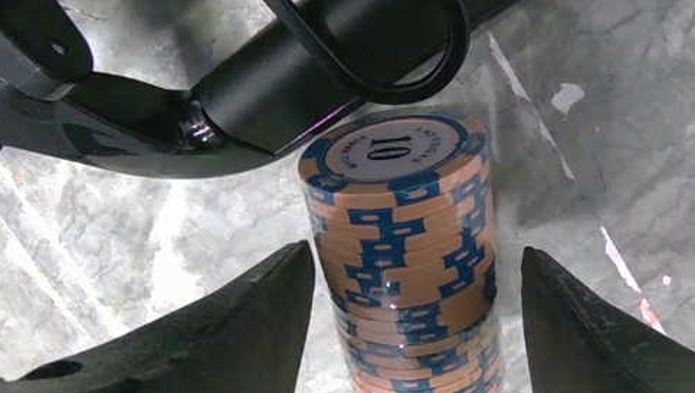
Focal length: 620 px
The camera sees the surface at [193, 2] at a depth of 14.4 cm.
The range from the camera to the surface at [292, 323] is 13.2 cm.
The distance between the lens and the surface at [82, 347] is 21.0 cm.
Between the surface at [630, 376] and the surface at [308, 105], the greater distance from the camera belongs to the surface at [308, 105].
